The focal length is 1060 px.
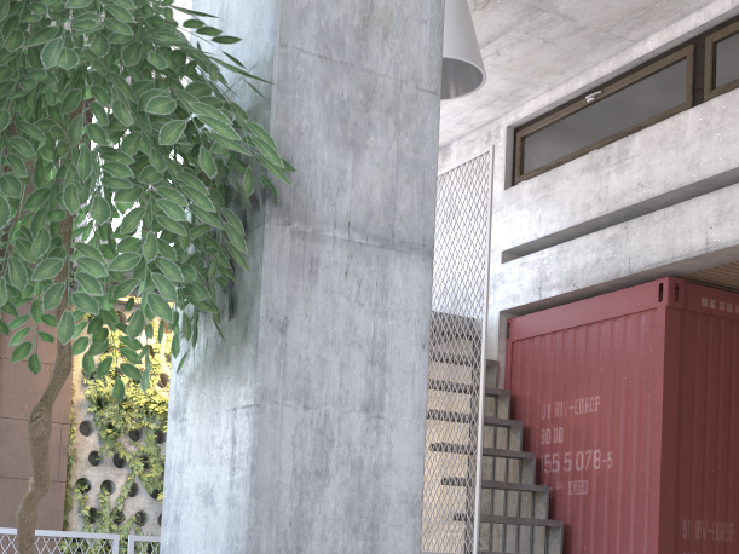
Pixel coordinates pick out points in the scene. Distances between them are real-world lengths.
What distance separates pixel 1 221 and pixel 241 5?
90 centimetres

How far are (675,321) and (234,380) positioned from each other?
6.81 m

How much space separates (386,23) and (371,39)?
0.18 feet

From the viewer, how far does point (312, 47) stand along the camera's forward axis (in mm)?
2305

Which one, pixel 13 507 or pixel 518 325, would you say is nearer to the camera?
pixel 13 507

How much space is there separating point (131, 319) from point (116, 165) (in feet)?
0.88

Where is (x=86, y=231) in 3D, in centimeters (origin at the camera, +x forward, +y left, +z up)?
(259, 69, 11)

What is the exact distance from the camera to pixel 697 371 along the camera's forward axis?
8535 millimetres

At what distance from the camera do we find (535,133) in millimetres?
10247

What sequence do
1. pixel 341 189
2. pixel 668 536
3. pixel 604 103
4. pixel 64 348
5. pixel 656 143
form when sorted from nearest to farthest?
pixel 64 348 → pixel 341 189 → pixel 668 536 → pixel 656 143 → pixel 604 103

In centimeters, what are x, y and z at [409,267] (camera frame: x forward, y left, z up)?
(233, -8, 2)

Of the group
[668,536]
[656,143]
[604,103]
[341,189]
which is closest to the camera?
[341,189]

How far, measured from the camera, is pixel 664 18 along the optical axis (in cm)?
881

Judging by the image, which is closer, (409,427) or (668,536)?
(409,427)

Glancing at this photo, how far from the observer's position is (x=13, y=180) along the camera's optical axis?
69.0 inches

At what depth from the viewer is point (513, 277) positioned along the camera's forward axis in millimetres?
9939

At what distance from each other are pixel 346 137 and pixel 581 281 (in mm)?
7089

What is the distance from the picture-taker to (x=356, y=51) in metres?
2.36

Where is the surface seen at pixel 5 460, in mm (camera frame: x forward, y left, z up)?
(8543, 3035, -1490)

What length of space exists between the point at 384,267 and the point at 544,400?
736cm

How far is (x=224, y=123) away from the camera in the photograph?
1.96m

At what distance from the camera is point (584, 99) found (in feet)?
31.8

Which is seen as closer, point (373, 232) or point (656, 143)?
point (373, 232)
